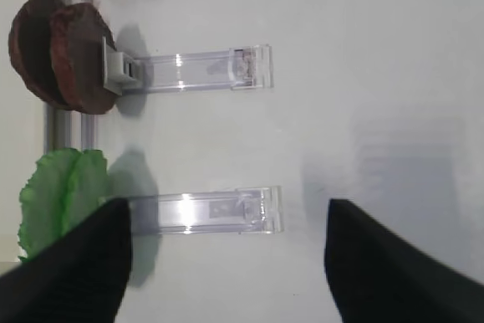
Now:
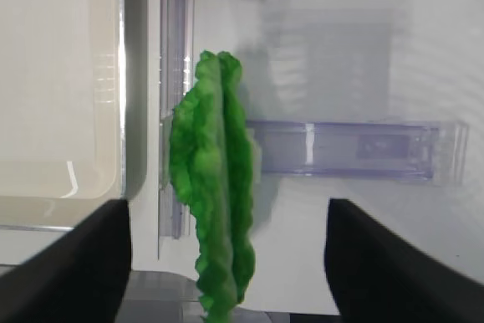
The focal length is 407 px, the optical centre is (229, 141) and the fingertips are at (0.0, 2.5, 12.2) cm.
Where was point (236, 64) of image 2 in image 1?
[100, 156]
